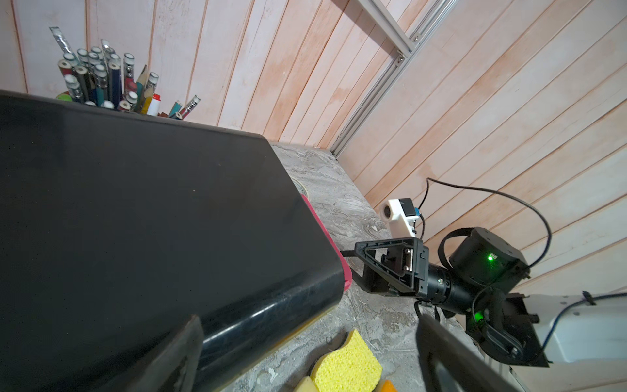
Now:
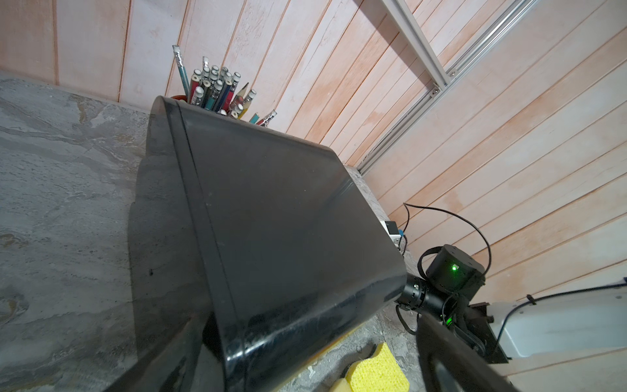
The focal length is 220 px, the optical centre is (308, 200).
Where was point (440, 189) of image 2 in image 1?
[413, 163]
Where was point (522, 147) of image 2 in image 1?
[489, 110]
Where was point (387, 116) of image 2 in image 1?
[353, 91]
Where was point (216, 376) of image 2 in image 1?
on the gripper
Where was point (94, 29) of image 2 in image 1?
out of view
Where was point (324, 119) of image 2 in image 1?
[285, 102]
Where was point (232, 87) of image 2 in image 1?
[127, 72]
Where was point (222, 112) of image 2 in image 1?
[105, 103]
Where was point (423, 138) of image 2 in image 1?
[393, 111]
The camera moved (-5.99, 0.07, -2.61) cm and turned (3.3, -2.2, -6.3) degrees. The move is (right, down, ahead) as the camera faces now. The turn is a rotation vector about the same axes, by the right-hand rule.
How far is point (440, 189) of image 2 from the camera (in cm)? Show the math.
Same point in image 1: (413, 163)
Lens distortion: small
With the camera's turn undone = (413, 163) rotated by (-3.3, 2.2, 6.3) degrees = (426, 188)
Shift in x = 426 - 440 = -14 px
Pixels from centre = 426 - 308 = 118 px
Depth = (focal length * move right - pixels from centre * move ahead) / shift = (220 * (-5.99) - 118 * (-2.61)) / (-14) = (-1317.8 - (-307.98)) / (-14) = -1009.82 / (-14) = 72.1 cm
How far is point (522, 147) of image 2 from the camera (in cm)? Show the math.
Same point in image 1: (489, 110)
Lens distortion: small
With the camera's turn undone = (489, 110) rotated by (-3.3, 2.2, 6.3) degrees = (508, 143)
Shift in x = 508 - 522 = -14 px
Pixels from centre = 508 - 308 = 200 px
Depth = (focal length * move right - pixels from centre * move ahead) / shift = (220 * (-5.99) - 200 * (-2.61)) / (-14) = (-1317.8 - (-522)) / (-14) = -795.8 / (-14) = 56.8 cm
